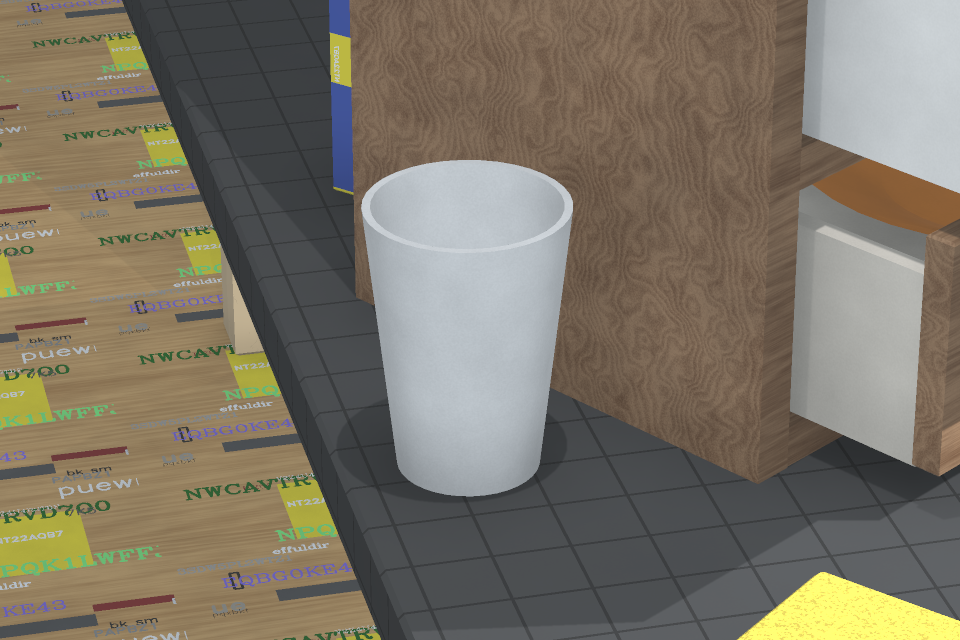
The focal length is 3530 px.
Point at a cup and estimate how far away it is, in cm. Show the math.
Location: (467, 317)
Endpoints: (467, 160), (467, 495)
Size in the image = 495 - 160 = 335 px
Real size ~ 11.9 cm
Depth = focal length * real size / size in the image = 3530 * 11.9 / 335 = 125.4 cm
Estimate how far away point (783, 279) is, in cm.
122.3
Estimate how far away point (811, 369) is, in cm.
125.3
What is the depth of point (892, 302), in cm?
121.3
